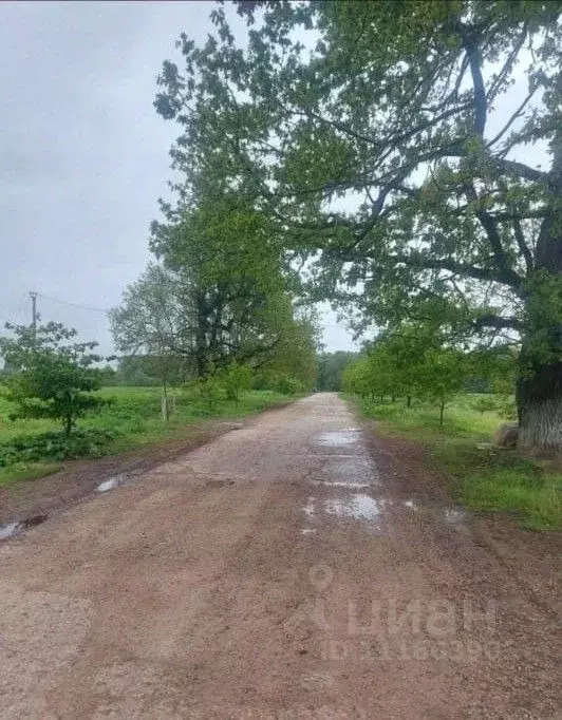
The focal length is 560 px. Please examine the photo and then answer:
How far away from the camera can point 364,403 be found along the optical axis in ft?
129

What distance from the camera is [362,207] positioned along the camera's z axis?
975 cm

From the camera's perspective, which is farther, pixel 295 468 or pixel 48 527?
pixel 295 468

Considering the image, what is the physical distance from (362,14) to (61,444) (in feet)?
31.7

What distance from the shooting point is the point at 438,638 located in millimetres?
3512

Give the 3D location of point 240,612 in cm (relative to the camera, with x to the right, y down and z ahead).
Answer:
(-28, 173, 386)

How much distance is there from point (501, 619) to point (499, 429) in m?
11.1

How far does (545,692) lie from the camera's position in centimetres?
298

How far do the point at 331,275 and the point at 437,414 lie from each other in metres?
17.7

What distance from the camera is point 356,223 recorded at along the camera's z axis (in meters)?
9.74

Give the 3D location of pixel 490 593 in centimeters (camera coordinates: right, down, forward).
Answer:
(159, 178, 429)

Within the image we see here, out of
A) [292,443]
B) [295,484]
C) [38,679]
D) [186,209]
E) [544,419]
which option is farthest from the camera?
[186,209]

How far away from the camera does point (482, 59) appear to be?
26.0 feet

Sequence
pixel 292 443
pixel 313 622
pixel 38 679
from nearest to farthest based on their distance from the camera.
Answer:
pixel 38 679 → pixel 313 622 → pixel 292 443

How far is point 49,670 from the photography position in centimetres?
311

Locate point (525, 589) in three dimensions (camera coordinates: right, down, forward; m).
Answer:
(1.91, 1.79, 4.39)

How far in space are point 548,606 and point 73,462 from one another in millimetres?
8531

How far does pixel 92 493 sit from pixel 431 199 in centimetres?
645

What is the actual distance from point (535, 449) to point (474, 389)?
155 inches

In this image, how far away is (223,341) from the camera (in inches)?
1243

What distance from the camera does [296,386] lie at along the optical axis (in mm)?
48000

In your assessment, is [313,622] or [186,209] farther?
[186,209]

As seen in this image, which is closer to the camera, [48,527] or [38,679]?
[38,679]
